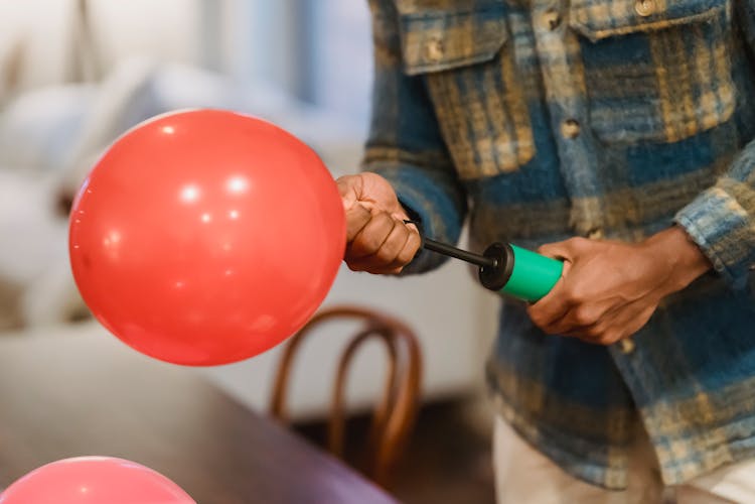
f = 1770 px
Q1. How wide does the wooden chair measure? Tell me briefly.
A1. 0.42 meters, roughly.

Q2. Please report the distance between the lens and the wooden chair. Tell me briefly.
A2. The camera is 4.00 meters from the wooden chair.

